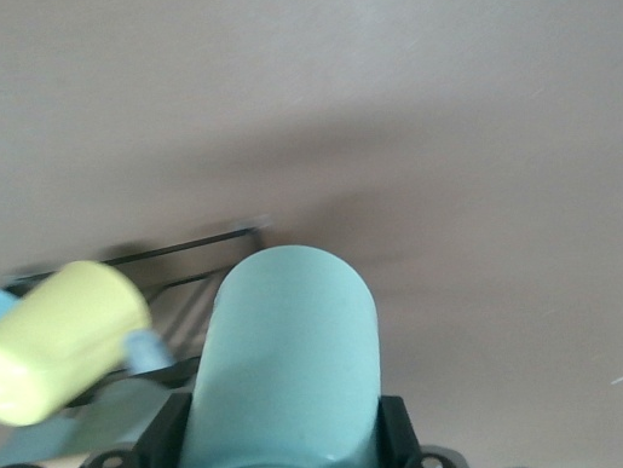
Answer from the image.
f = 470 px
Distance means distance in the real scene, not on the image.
distance between the spot at [125, 4] and the spot at [263, 374]: 30.6 centimeters
cup (x, y): [280, 379]
